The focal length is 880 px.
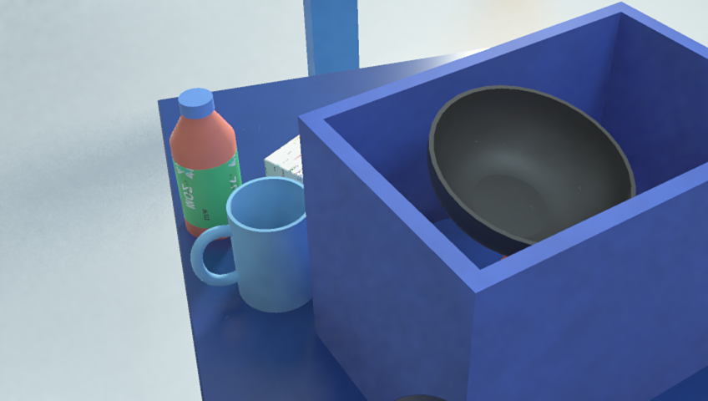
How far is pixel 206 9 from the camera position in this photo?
9.134 feet

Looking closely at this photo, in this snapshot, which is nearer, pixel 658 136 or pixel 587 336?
pixel 587 336

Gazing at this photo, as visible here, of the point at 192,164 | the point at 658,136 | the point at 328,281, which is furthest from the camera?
the point at 192,164

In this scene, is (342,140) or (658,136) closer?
(342,140)

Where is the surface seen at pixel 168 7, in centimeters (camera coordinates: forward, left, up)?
(280.4, 59.2, 61.6)

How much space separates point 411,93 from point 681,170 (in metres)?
0.242

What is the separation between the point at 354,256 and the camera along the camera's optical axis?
0.603 meters

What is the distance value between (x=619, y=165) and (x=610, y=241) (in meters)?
0.099

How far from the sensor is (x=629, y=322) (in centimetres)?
58.6

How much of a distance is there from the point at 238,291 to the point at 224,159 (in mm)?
118

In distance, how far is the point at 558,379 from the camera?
0.578 m

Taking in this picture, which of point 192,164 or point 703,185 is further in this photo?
point 192,164

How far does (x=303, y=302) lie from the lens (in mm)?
766

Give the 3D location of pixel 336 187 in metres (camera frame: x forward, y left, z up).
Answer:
(0.588, 0.012, 0.009)

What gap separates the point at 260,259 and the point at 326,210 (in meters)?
0.126

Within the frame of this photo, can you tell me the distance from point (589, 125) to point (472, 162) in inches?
3.33

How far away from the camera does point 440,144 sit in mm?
599

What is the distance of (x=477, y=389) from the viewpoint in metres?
0.527

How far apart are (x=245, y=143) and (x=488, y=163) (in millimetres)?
393

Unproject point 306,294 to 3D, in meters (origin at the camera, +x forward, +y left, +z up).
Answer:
(0.764, 0.041, -0.082)

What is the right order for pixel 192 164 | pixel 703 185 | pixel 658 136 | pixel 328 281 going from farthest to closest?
1. pixel 192 164
2. pixel 658 136
3. pixel 328 281
4. pixel 703 185

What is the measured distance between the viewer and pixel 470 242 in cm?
66.9

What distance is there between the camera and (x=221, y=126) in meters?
0.782
